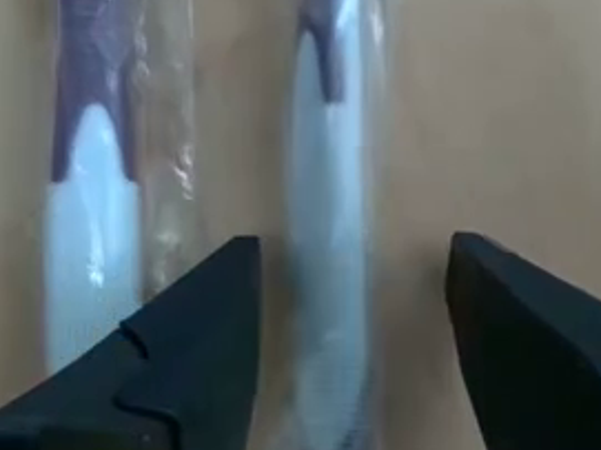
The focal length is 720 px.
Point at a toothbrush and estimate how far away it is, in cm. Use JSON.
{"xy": [92, 207], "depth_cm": 11.1}
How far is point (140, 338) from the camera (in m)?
0.072
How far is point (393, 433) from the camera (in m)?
0.107
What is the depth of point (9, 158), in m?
0.118
